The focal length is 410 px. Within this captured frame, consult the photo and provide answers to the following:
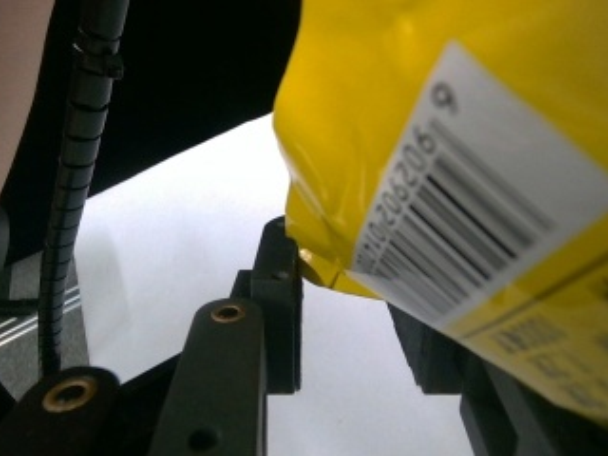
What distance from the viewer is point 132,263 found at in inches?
12.26

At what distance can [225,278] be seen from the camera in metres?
0.28

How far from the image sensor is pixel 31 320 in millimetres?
1171

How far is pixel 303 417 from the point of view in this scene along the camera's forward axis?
0.21 metres

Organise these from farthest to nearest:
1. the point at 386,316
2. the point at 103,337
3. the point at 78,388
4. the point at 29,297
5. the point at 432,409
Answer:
the point at 29,297 → the point at 103,337 → the point at 386,316 → the point at 432,409 → the point at 78,388

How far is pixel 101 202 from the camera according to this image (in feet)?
1.20

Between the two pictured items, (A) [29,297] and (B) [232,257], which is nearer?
(B) [232,257]

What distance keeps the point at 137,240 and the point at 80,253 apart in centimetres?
4.8

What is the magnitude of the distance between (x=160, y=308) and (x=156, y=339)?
0.02 metres

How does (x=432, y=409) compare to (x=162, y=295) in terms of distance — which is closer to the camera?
(x=432, y=409)

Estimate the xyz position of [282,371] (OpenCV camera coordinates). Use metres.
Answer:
(-0.004, 0.029, 0.083)

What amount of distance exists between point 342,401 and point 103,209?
265mm

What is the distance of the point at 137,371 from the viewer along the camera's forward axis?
9.88 inches

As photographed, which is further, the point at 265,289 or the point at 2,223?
the point at 2,223

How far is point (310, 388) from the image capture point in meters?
0.22

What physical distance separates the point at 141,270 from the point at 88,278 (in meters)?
0.04

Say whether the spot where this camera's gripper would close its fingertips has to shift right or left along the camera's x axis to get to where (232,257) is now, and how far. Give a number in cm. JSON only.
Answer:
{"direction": "left", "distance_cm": 6.1}

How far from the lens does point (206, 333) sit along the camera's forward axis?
0.07 m

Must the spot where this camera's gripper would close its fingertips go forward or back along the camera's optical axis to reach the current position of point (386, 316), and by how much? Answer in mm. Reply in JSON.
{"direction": "forward", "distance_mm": 125}

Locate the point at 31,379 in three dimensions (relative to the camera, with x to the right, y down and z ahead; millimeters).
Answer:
(-694, 385, 1060)

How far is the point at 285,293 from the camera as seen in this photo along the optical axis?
8.1 centimetres

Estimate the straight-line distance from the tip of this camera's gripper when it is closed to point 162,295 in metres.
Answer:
0.21

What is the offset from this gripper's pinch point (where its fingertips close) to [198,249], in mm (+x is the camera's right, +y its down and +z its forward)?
(-88, 10, 191)

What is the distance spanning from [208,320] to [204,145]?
336 millimetres

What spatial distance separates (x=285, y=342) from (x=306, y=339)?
6.45 inches

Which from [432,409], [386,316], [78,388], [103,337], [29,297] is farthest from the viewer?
[29,297]

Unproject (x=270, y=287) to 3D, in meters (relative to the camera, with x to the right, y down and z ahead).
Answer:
(-0.006, 0.012, 0.082)
